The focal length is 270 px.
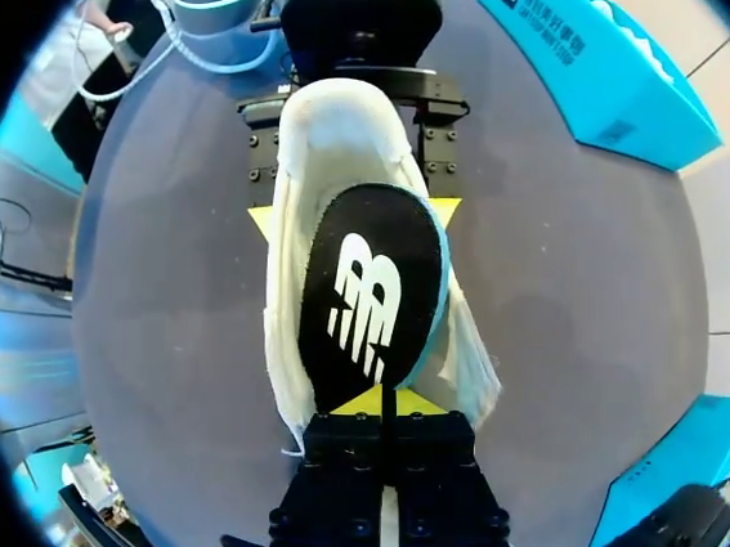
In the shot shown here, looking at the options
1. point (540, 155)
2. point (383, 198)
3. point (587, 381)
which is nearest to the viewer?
point (383, 198)

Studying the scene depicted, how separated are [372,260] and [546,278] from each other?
0.161m

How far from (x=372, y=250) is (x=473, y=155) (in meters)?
0.156

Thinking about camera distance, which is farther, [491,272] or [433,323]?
[491,272]

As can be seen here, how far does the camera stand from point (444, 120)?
5.34 inches

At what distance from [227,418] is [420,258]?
7.63 inches

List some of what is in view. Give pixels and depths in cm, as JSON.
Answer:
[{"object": "black insole", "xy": [361, 292], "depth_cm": 11.1}]

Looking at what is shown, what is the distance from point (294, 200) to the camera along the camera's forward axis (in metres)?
0.108

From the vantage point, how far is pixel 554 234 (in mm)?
188

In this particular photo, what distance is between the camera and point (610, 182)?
196 millimetres

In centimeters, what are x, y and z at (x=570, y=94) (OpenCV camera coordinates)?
(21.7, -20.4, 18.3)

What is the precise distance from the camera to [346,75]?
0.389 feet

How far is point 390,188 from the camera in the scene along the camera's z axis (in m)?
0.104

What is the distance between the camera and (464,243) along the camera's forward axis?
0.189 m

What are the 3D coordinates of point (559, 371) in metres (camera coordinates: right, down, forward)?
(0.159, 0.080, 0.171)

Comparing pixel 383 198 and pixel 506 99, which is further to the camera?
pixel 506 99

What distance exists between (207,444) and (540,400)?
0.928ft

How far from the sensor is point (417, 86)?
4.79 inches
